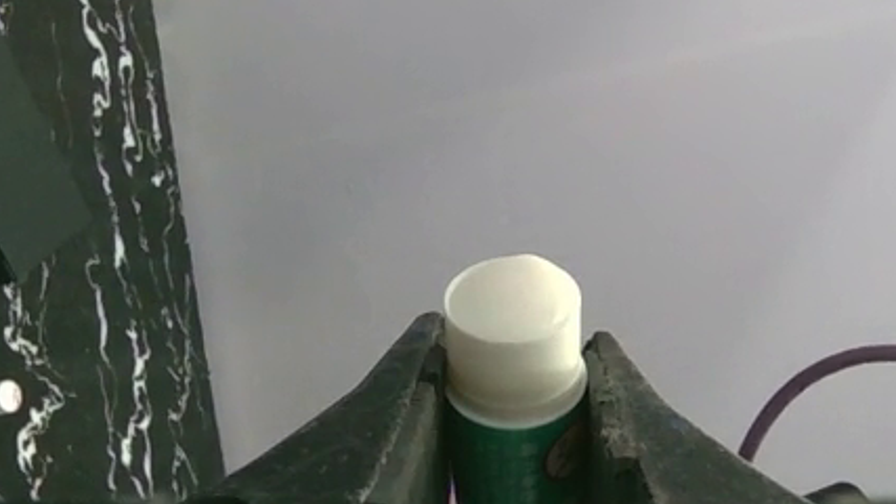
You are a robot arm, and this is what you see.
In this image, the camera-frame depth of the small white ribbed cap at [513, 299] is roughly 11 centimetres.
